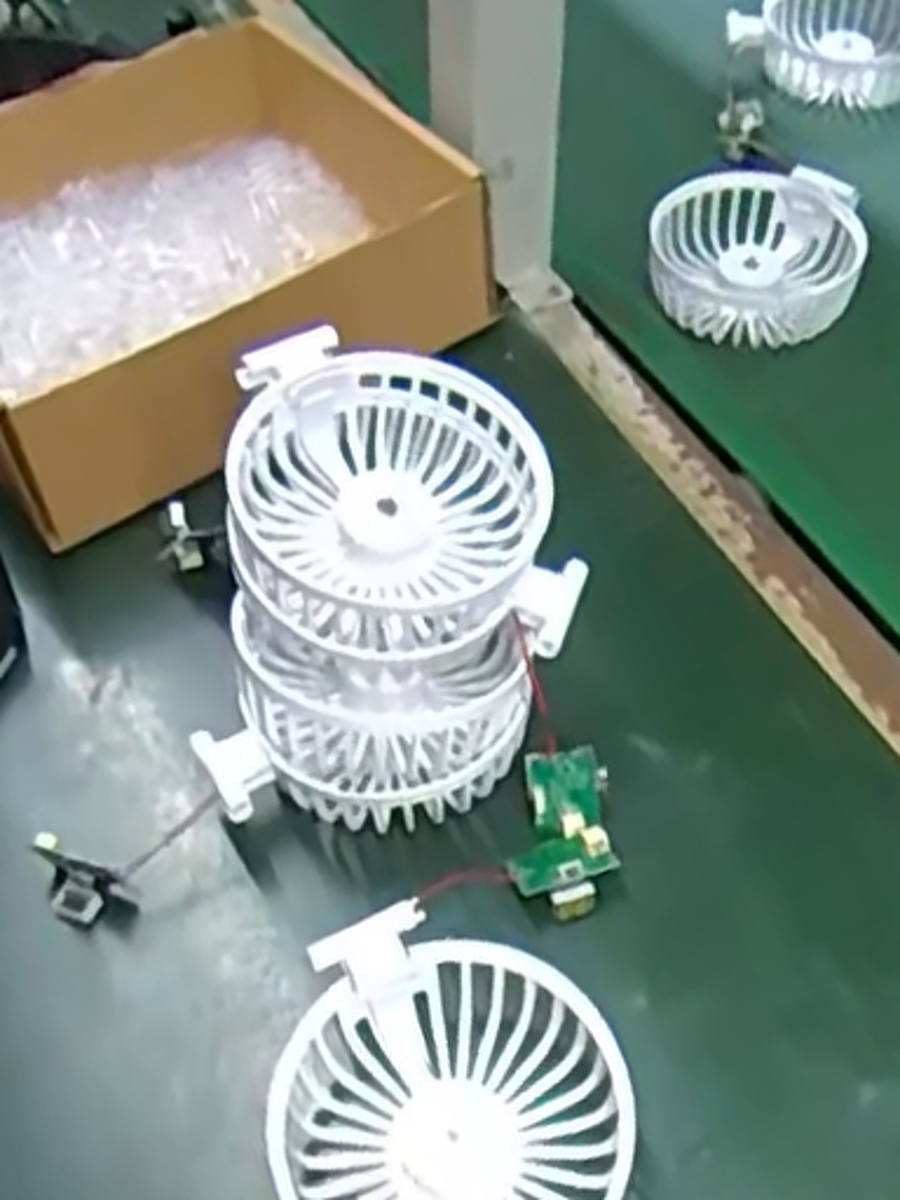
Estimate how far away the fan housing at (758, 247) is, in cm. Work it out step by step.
Opposite edges: (647, 258), (868, 258)
Actual size ≈ 9.5 cm
Size in pixels = 868 − 647 = 221 px
Focal length ≈ 1370 px
Distance from the camera = focal length × actual size ÷ size in pixels = 1370 × 9.5 ÷ 221 = 58.9 cm
